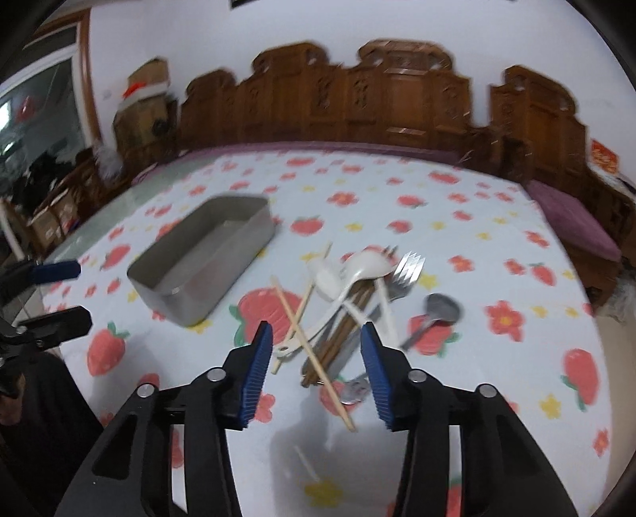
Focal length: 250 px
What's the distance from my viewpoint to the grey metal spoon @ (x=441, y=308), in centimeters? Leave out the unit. 22.4
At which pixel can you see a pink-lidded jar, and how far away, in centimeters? Not in the image.
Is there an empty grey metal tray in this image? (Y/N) Y.
